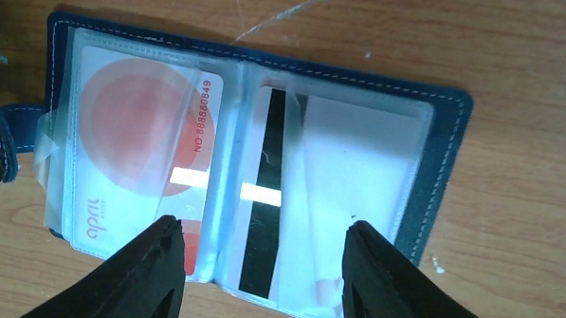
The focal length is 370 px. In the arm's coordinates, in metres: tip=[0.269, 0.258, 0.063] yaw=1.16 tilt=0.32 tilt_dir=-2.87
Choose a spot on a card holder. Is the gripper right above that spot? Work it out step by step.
Card holder: at (269, 151)
Spot straight below the gripper: (290, 176)
Gap right in the picture ≈ -0.008 m
Gap up in the picture ≈ 0.008 m
Picture right, in the arm's axes = (cos(yaw), sin(yaw)) = (cos(1.16), sin(1.16)) = (0.399, 0.917)
Picture up, in the arm's axes = (-sin(yaw), cos(yaw)) = (-0.917, 0.399)
Move = gap right × picture right + gap up × picture up = -0.008 × (0.399, 0.917) + 0.008 × (-0.917, 0.399) = (-0.011, -0.004) m
Goal = tip + move = (0.269, 0.258) + (-0.011, -0.004) = (0.258, 0.254) m
Distance to move = √((-0.011)² + (-0.004)²) = 0.012 m
Lined up (within 0.02 m)? 0.012 < 0.02, so yes
